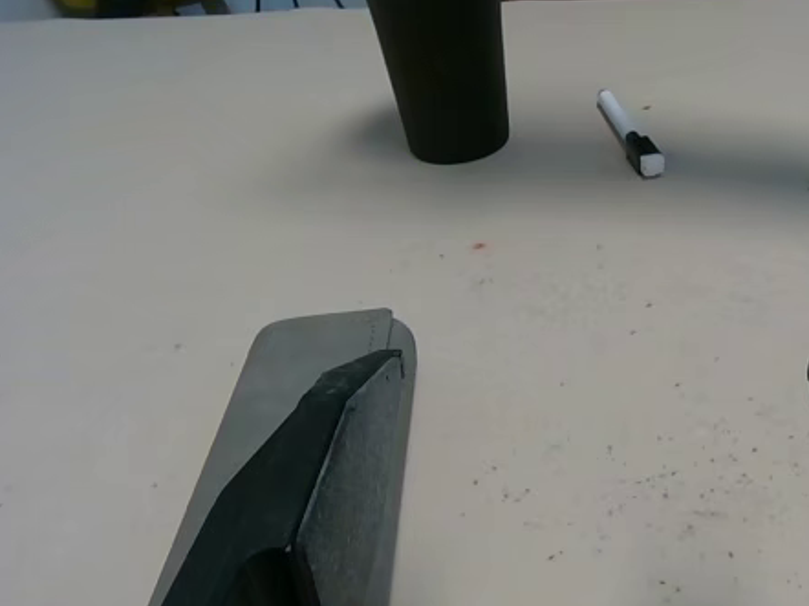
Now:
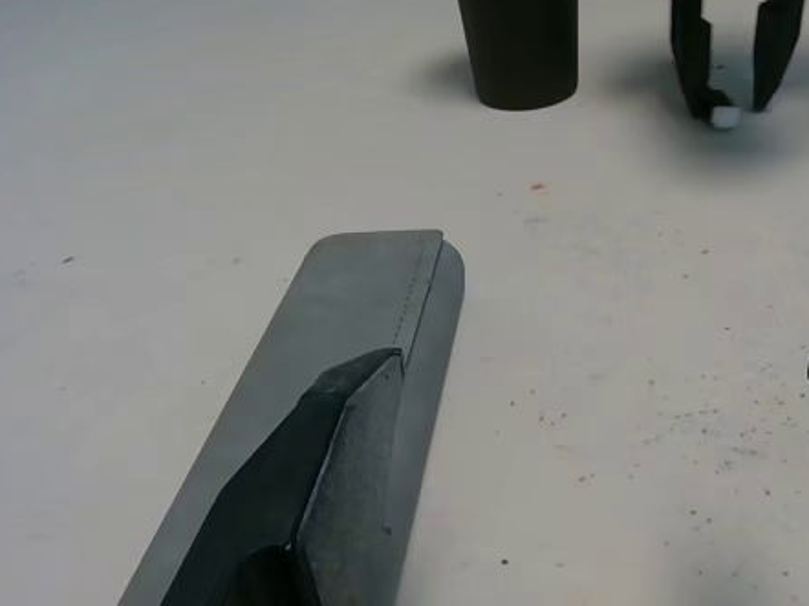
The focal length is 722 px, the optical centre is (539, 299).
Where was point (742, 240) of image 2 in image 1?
[683, 291]
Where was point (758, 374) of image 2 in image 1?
[711, 431]
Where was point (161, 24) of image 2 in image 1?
[73, 84]
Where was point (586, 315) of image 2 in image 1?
[540, 381]
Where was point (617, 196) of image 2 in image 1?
[559, 251]
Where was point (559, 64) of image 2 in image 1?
[489, 117]
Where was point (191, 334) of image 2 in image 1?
[136, 430]
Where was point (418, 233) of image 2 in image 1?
[366, 313]
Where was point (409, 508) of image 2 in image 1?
[381, 605]
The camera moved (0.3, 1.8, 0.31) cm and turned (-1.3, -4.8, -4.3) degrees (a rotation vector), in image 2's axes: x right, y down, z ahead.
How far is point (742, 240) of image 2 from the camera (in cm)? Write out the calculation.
Match in image 1: (683, 291)
Lens distortion: small
Without the rotation = (683, 291) rotated by (1.3, 4.8, 4.3) degrees = (748, 288)
Shift in y = 288 - 240 = 48 px
Pixels from centre = 288 - 299 = -11 px
Depth = (focal length * move down - pixels from centre * move ahead) / shift = (722 * 1.8 - (-11) * 0.31) / 48 = (1299.6 - (-3.41)) / 48 = 1303.01 / 48 = 27.1 cm
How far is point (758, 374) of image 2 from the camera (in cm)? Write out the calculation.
Match in image 1: (711, 431)
Lens distortion: small
Without the rotation = (711, 431) rotated by (1.3, 4.8, 4.3) degrees = (765, 432)
Shift in y = 432 - 374 = 58 px
Pixels from centre = 432 - 299 = 133 px
Depth = (focal length * move down - pixels from centre * move ahead) / shift = (722 * 1.8 - 133 * 0.31) / 58 = (1299.6 - 41.23) / 58 = 1258.37 / 58 = 21.7 cm
